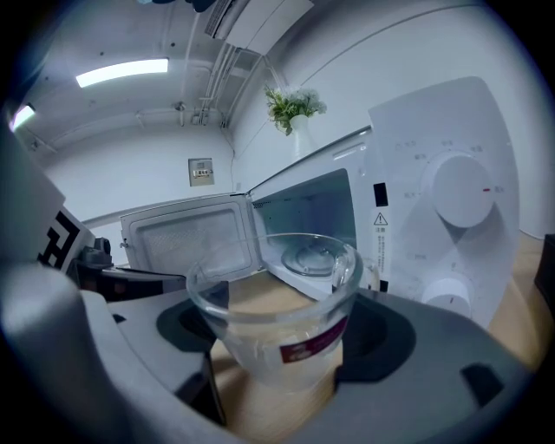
[request] What's the z-distance of the spot at pixel (381, 199) from the camera?
[reply] approx. 107mm
[request] What's the z-distance of the spot at pixel (283, 179) from the camera?
[reply] approx. 225mm
[request] What's the z-distance of the spot at pixel (262, 221) from the camera?
[reply] approx. 382mm
[request] What's the z-distance of the spot at pixel (303, 200) from the camera?
[reply] approx. 487mm
